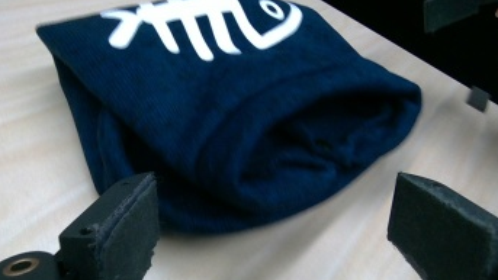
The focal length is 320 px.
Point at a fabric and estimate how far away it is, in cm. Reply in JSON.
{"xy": [228, 99], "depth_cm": 15.2}
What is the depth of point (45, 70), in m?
0.21
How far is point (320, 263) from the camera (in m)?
0.17
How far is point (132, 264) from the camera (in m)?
0.07
